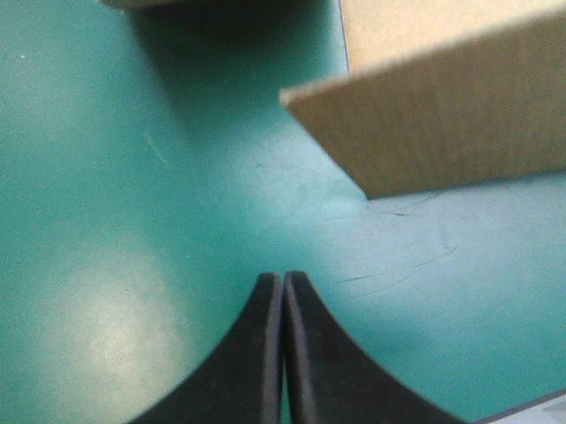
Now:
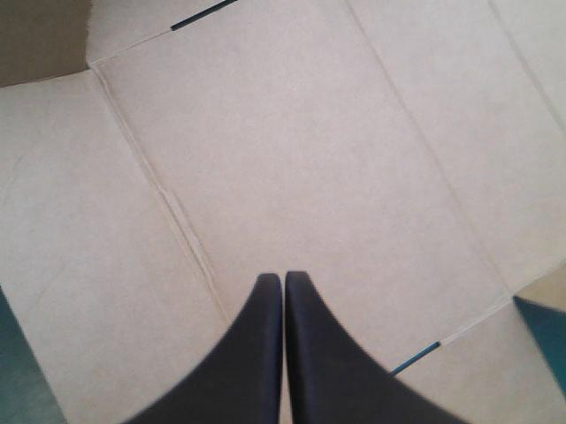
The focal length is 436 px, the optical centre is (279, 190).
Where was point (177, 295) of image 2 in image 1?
out of view
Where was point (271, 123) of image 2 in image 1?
out of view
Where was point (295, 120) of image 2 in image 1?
out of view
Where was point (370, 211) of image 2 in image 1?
out of view
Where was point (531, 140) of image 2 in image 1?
out of view
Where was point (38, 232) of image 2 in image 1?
out of view
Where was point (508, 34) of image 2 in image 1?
out of view
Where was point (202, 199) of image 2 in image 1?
out of view
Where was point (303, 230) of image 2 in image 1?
out of view
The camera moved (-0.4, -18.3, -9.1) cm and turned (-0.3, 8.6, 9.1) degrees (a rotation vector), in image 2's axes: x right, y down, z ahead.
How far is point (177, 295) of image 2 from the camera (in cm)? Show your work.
Same point in image 1: out of view, so can't triangulate
Estimated depth ~ 28.4 cm
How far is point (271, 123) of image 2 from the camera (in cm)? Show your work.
Same point in image 1: out of view, so can't triangulate
Estimated depth ~ 30.1 cm
